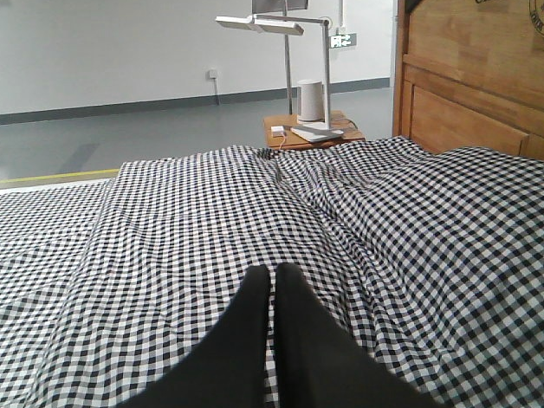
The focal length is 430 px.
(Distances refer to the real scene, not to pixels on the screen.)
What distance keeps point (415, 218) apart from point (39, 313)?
2.543 ft

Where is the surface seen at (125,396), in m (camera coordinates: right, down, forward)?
(-0.190, 0.250, 0.570)

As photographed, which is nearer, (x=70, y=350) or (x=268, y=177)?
(x=70, y=350)

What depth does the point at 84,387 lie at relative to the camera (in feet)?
1.944

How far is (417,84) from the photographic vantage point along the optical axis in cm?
142.1

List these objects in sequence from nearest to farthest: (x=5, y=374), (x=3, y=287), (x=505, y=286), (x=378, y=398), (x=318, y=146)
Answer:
(x=378, y=398) → (x=505, y=286) → (x=5, y=374) → (x=3, y=287) → (x=318, y=146)

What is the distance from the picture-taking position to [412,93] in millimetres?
1478

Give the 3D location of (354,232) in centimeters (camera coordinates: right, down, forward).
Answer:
(18.5, 6.4, 95.3)

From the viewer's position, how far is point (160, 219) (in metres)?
1.051

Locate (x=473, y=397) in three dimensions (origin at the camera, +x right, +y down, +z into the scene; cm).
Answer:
(27.0, 25.9, 58.7)

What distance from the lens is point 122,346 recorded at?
2.126 feet

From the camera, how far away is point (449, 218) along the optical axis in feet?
2.548

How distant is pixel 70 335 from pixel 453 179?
74.4 centimetres

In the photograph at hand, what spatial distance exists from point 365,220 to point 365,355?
0.873 meters

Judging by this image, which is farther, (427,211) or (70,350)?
(427,211)

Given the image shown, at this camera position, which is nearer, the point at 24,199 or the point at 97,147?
the point at 24,199

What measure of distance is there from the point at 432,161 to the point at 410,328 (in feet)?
1.384

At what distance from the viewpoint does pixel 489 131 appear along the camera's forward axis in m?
1.055

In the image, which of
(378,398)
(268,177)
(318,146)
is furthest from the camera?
(318,146)

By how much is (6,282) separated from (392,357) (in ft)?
2.824

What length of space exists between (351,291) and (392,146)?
83.0cm

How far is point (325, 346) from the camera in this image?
78 mm

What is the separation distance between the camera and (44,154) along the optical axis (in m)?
3.772
